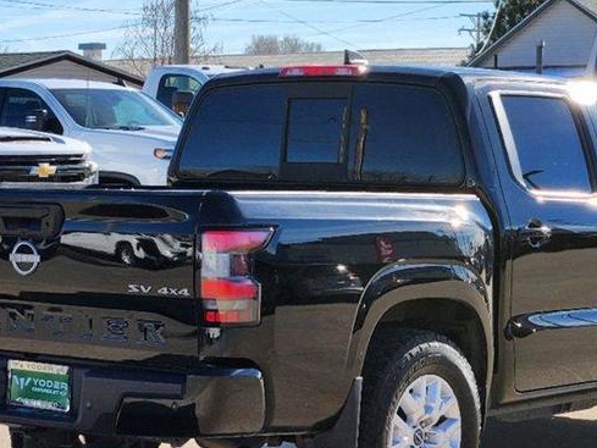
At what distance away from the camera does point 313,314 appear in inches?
240

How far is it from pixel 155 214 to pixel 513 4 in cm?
6223

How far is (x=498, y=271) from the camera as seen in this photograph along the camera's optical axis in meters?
7.03

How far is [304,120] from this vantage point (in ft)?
24.8

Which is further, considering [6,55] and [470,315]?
[6,55]

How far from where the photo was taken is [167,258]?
19.4 ft

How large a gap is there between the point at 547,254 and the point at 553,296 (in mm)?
195

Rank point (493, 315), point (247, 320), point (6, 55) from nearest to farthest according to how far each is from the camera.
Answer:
1. point (247, 320)
2. point (493, 315)
3. point (6, 55)

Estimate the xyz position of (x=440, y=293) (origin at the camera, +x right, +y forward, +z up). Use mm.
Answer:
(576, 6613, -283)

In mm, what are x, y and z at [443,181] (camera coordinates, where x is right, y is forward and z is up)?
(635, 7110, 187)

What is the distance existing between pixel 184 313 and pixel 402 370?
1.02 m

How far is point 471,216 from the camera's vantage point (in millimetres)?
6878

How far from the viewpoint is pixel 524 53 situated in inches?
2482

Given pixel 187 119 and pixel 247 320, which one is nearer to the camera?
pixel 247 320

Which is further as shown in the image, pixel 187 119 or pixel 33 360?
pixel 187 119

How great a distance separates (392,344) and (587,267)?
141 centimetres

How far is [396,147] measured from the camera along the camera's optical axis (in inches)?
286

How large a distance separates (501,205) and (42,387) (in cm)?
217

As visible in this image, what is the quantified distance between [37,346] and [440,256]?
1.66m

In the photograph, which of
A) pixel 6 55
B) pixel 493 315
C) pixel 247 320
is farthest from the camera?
pixel 6 55

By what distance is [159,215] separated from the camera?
234 inches

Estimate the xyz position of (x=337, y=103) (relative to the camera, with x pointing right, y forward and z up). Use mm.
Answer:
(179, 7451, 552)

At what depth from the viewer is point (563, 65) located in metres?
62.4
